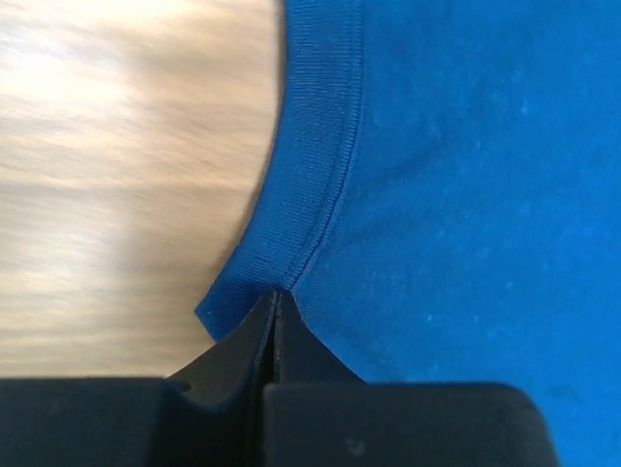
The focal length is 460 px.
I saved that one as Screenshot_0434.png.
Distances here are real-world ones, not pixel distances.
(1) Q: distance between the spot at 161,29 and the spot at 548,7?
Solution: 0.12 m.
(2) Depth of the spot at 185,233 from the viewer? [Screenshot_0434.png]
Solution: 0.14 m.
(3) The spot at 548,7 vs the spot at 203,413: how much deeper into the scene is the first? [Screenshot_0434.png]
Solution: 0.10 m.
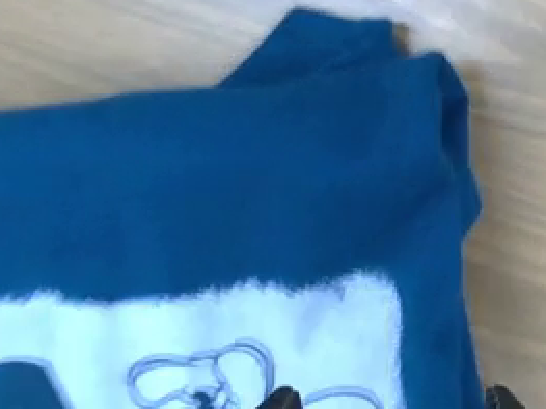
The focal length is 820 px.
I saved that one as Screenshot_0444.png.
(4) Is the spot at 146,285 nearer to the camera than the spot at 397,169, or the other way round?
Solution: The spot at 397,169.
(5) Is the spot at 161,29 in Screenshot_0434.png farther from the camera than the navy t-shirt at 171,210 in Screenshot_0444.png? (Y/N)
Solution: N.
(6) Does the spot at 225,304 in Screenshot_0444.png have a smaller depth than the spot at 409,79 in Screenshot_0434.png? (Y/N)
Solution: N.
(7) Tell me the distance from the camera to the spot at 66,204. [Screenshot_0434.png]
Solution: 0.13 m.
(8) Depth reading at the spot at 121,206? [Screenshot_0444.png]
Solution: 0.27 m.
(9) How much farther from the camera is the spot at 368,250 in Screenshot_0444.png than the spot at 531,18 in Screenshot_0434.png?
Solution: 0.09 m.
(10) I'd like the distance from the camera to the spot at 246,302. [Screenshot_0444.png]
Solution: 0.25 m.
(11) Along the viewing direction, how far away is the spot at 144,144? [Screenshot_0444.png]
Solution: 0.27 m.
